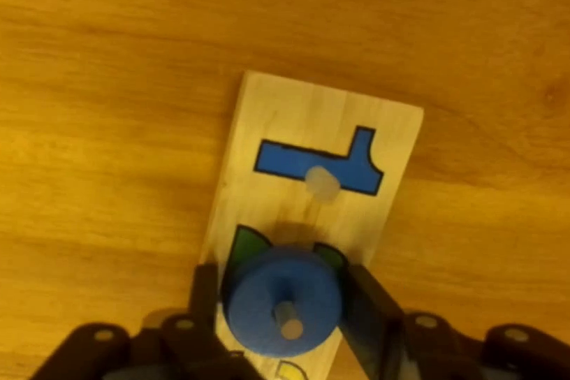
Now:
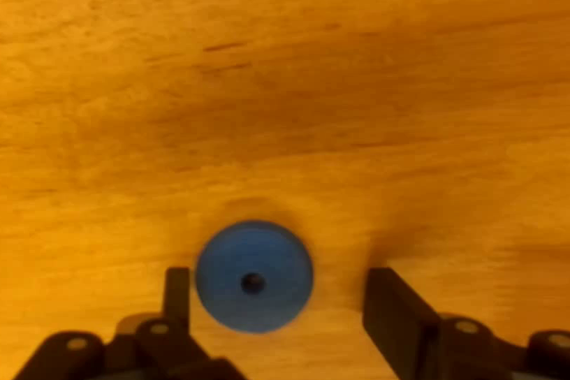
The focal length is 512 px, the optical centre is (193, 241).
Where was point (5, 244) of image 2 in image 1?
out of view
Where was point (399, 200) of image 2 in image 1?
out of view
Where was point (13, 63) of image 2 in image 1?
out of view
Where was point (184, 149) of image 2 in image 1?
out of view
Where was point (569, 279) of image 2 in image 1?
out of view
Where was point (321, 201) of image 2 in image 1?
out of view
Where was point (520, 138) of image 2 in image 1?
out of view
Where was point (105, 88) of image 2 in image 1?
out of view
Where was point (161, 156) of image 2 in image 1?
out of view
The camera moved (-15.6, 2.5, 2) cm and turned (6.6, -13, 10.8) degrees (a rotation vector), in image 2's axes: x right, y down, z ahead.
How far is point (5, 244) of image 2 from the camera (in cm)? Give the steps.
Same point in image 1: out of view, so can't triangulate
Estimated depth ≈ 17.9 cm
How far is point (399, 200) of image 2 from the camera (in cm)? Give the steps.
Same point in image 1: out of view, so can't triangulate
Estimated depth ≈ 15.9 cm
